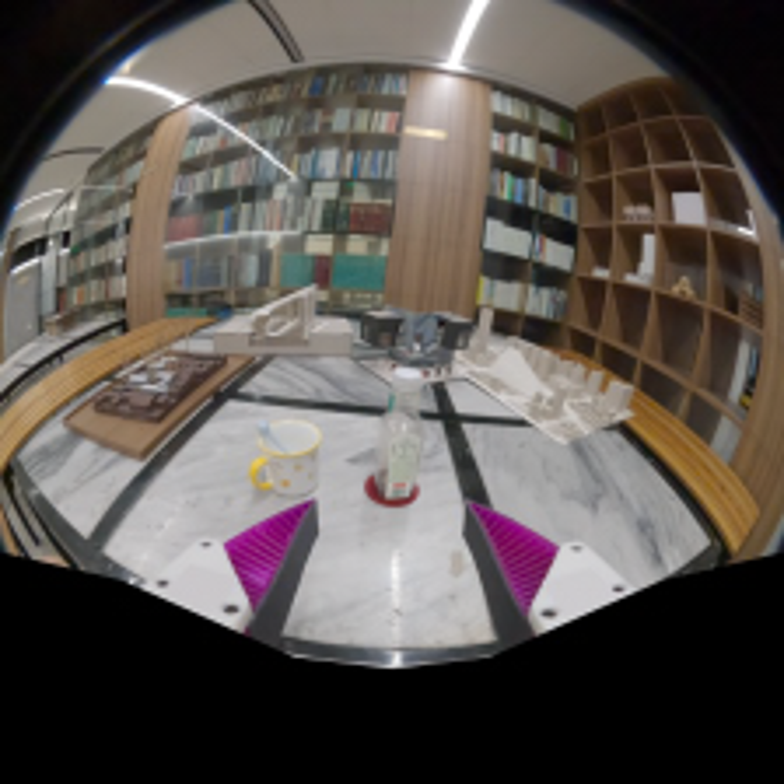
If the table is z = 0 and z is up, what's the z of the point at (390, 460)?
8.7 centimetres
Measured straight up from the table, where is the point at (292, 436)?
7.1 centimetres
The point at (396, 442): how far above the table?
11.7 centimetres
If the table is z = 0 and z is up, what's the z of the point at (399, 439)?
12.2 centimetres
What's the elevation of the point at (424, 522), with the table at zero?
0.0 centimetres
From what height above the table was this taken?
34.7 centimetres
